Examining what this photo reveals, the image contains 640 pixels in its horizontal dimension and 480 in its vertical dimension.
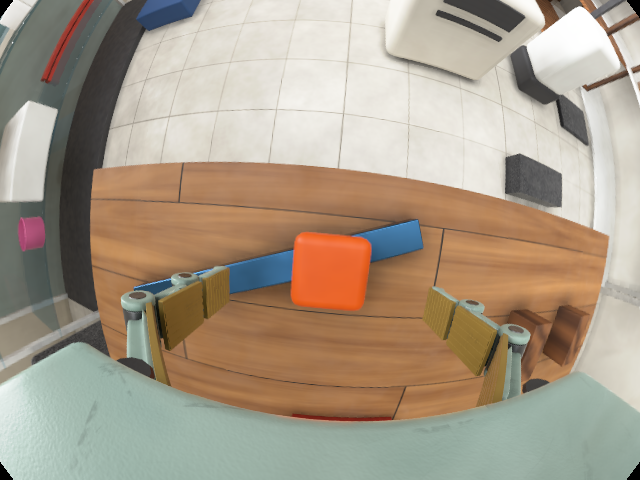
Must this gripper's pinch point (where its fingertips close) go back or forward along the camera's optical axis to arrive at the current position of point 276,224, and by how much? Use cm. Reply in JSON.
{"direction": "forward", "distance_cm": 5.3}

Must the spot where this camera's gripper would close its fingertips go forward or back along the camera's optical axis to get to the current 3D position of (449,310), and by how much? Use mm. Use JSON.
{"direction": "back", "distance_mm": 43}

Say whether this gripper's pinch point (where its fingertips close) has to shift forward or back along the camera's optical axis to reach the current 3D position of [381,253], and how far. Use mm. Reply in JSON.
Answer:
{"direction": "forward", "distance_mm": 32}

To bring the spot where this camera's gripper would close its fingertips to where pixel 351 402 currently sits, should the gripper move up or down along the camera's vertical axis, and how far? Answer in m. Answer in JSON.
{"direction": "down", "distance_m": 0.179}

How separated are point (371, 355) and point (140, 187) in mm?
373

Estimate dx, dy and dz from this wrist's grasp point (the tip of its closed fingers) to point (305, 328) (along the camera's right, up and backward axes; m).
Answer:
(-0.025, -0.055, -0.066)

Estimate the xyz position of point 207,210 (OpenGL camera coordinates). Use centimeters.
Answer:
(-12.9, 3.4, -24.7)

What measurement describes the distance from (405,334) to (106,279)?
0.451 m

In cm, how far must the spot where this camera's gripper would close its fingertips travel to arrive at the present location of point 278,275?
6.3

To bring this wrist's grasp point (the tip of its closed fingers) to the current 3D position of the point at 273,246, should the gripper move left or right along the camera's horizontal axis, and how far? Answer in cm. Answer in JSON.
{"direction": "left", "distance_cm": 5.8}

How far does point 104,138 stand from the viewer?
3.030 feet

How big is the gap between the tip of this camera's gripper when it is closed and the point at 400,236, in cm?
9.4

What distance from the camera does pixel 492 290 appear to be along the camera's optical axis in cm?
25.1

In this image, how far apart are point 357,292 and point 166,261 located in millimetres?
236

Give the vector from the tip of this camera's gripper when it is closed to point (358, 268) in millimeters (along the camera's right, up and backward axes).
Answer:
(26, 24, -8)

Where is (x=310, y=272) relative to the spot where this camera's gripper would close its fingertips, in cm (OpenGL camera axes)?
(-1.6, 2.0, -0.9)

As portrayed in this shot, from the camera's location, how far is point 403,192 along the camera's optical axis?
24.0 cm

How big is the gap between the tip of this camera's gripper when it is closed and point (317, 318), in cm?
7.7

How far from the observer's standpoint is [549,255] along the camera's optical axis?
0.797 feet

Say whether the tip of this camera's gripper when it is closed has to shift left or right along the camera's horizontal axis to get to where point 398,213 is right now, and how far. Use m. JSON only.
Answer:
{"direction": "right", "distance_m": 0.077}
